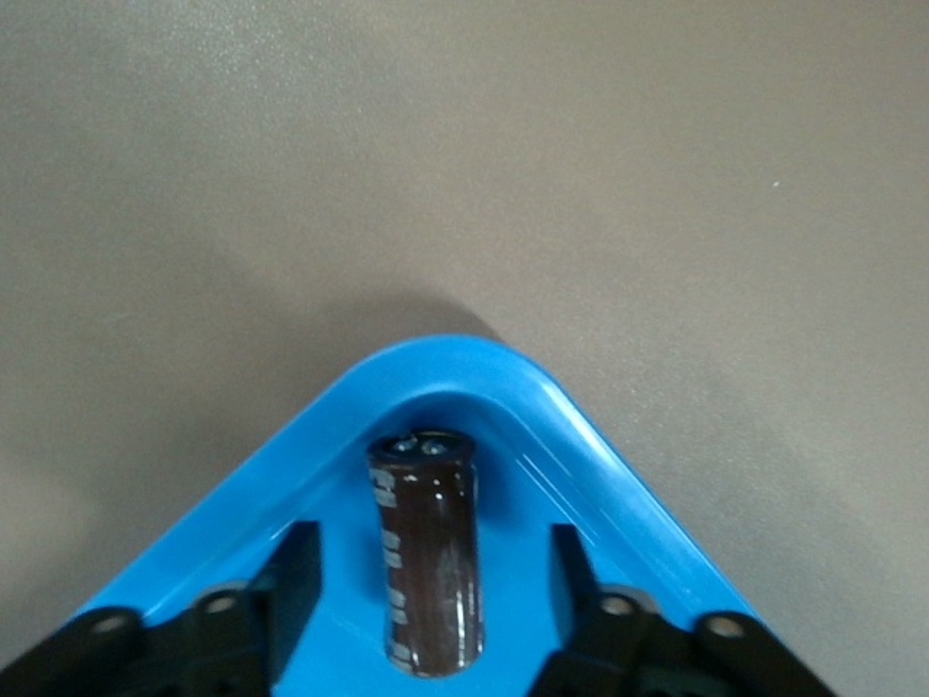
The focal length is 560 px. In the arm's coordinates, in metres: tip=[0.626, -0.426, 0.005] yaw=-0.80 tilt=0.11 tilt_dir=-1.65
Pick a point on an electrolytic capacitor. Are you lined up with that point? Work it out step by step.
Electrolytic capacitor: pixel (430, 561)
Where the gripper would land: (433, 567)
Gap right in the image ≈ -0.001 m
Gap up in the image ≈ 0.015 m
Image right, in the arm's axes = (cos(yaw), sin(yaw)) = (cos(-0.80), sin(-0.80)) = (0.697, -0.717)
Image up, in the arm's axes = (-sin(yaw), cos(yaw)) = (0.717, 0.697)
Move = gap right · image right + gap up · image up = -0.001 · (0.697, -0.717) + 0.015 · (0.717, 0.697) = (0.010, 0.011) m
Target = tip + move = (0.626, -0.426) + (0.010, 0.011) = (0.636, -0.415) m
Distance to move = √(0.010² + 0.011²) = 0.015 m
Lined up (within 0.02 m)? 0.015 < 0.02, so yes
